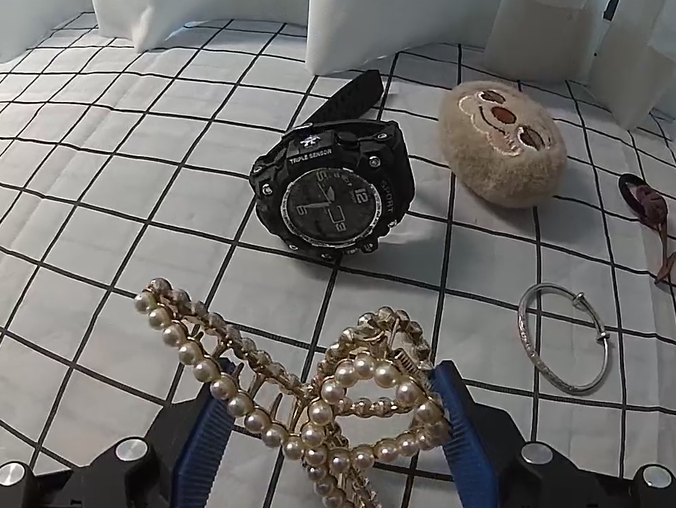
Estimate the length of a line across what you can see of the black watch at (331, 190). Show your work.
True span ≈ 6.4 cm
Edge pixels: (277, 235), (401, 133)
Apparent span = √((401 − 277)² + (235 − 133)²) = 161 px
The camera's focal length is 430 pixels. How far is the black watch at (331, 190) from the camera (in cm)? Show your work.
Depth = focal length × true span ÷ apparent span = 430 × 6.4 ÷ 161 = 17.1 cm
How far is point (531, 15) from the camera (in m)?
0.242
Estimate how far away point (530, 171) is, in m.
0.181
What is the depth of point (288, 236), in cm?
17.6
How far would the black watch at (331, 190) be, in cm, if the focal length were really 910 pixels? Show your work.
Depth = focal length × true span ÷ apparent span = 910 × 6.4 ÷ 161 = 36.2 cm
